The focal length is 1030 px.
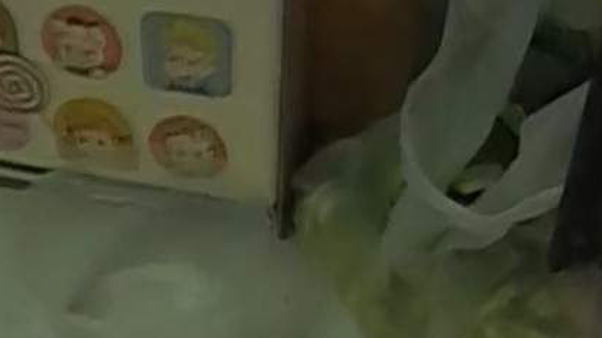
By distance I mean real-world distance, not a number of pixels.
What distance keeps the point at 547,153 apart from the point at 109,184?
1.146 ft

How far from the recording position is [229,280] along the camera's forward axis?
29.49 inches

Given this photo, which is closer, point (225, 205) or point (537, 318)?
point (537, 318)

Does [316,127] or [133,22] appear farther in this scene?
[316,127]

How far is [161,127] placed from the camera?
0.738 m

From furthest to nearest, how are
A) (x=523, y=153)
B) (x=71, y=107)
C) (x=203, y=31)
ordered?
(x=71, y=107)
(x=203, y=31)
(x=523, y=153)

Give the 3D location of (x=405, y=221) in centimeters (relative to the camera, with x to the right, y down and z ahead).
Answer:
(6.4, 3.2, 62.7)

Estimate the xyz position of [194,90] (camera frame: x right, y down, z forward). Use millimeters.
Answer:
(-72, -54, 704)

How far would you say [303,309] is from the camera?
2.420 feet

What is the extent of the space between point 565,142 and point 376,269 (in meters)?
0.179

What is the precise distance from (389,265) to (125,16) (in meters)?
0.241

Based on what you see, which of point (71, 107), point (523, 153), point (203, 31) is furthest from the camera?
point (71, 107)

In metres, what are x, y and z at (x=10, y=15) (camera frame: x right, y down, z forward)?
(-0.194, -0.103, 0.701)

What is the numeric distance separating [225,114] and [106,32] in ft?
0.317

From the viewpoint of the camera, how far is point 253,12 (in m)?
0.659

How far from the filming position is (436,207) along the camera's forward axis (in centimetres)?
60.4

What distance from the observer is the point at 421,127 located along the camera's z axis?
2.133 ft

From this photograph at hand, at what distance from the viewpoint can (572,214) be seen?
596mm

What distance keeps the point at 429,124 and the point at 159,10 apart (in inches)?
7.48

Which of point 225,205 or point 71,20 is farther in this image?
point 225,205

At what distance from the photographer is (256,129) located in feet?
2.390

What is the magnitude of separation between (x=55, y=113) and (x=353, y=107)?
226 millimetres

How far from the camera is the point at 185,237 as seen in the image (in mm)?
782
